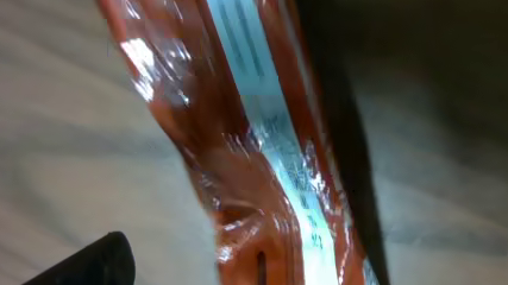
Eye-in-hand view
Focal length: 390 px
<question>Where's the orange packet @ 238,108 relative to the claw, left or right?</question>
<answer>left</answer>
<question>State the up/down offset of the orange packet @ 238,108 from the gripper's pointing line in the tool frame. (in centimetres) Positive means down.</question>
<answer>-3.4</answer>
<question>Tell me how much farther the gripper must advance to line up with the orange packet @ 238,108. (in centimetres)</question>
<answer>1.3</answer>
